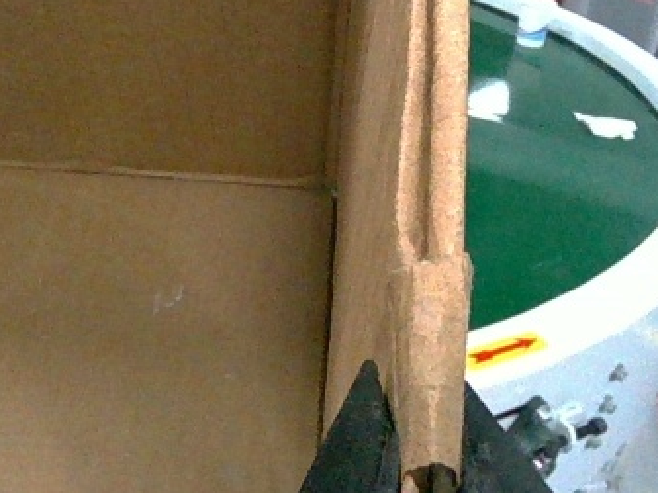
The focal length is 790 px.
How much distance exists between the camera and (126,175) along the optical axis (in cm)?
32.2

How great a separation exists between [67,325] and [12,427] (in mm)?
40

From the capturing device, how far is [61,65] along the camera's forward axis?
26.9 cm

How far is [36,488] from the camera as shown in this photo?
0.844 ft

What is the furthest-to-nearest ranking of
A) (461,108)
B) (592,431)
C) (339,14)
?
1. (592,431)
2. (339,14)
3. (461,108)

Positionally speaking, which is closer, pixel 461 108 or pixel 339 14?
pixel 461 108

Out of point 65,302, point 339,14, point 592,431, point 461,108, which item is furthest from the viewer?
point 592,431

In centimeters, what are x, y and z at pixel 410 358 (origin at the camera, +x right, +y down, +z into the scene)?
(0.8, 1.1, 8.0)

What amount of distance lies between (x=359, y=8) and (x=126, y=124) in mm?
127

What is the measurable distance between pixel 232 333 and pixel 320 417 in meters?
0.045

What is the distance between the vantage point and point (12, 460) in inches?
10.32

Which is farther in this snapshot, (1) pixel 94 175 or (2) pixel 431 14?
(1) pixel 94 175

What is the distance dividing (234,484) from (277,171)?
0.395ft

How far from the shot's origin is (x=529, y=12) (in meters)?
1.515

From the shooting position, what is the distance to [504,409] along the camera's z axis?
67.0 centimetres

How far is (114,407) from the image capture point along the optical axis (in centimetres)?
27.4

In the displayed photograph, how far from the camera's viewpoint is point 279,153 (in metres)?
0.303

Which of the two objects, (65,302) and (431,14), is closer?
(431,14)

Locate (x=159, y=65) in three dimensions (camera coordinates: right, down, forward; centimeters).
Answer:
(-5.8, -6.3, 26.6)

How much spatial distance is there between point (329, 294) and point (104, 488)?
10.1 cm

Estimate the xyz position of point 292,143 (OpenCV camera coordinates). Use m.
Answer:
(-0.014, -0.040, 0.297)

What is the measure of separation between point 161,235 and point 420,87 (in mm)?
221

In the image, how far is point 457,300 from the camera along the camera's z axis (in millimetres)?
80
